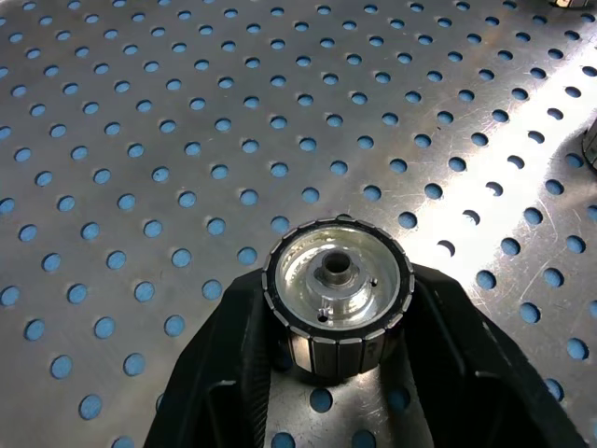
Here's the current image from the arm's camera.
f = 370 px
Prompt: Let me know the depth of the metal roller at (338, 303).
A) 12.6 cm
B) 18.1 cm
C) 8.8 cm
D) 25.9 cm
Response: C)

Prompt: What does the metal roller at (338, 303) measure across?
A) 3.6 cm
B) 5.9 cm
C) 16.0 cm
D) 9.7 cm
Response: A)

